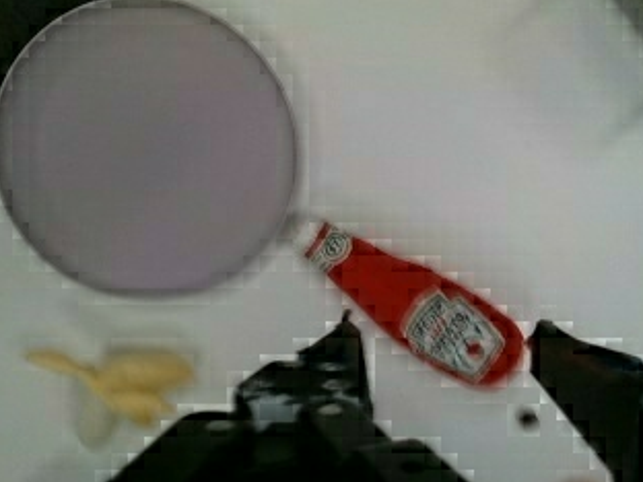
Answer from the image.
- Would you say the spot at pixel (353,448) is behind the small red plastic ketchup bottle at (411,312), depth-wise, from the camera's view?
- No
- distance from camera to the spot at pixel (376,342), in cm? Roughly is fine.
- From the viewpoint of this photo, the spot at pixel (376,342) is 53 cm away.
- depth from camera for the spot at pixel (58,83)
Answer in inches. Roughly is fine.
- The z-distance from the camera to the spot at pixel (58,83) is 20 in.
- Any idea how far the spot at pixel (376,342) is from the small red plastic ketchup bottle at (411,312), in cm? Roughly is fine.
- Taking depth into account, the spot at pixel (376,342) and the small red plastic ketchup bottle at (411,312) are 4 cm apart.
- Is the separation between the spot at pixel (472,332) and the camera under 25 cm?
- No
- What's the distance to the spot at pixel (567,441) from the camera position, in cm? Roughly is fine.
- The camera is separated from the spot at pixel (567,441) by 53 cm.
